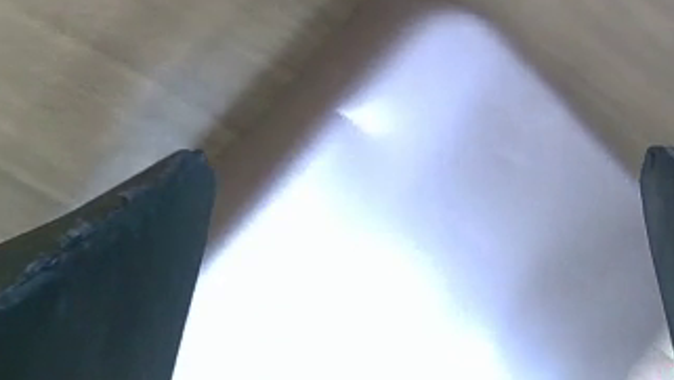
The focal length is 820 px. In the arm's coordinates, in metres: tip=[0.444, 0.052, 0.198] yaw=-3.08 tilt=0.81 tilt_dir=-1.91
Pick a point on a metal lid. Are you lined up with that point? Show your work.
Metal lid: pixel (406, 339)
Where the gripper would land if lowered straight down: (244, 50)
Error right in the image ~ 0.042 m
Error up in the image ~ -0.099 m
Image right, in the arm's axes = (cos(yaw), sin(yaw)) = (cos(-3.08), sin(-3.08)) = (-0.998, -0.062)
Image up, in the arm's axes = (-sin(yaw), cos(yaw)) = (0.062, -0.998)
Move = error right * image right + error up * image up = 0.042 * (-0.998, -0.062) + (-0.099) * (0.062, -0.998) = (-0.048, 0.096) m
Goal = tip + move = (0.444, 0.052) + (-0.048, 0.096) = (0.396, 0.148) m
Length of the move = sqrt((-0.048)**2 + 0.096**2) = 0.107 m
Lined up (within 0.02 m)? 0.107 >= 0.02, so no
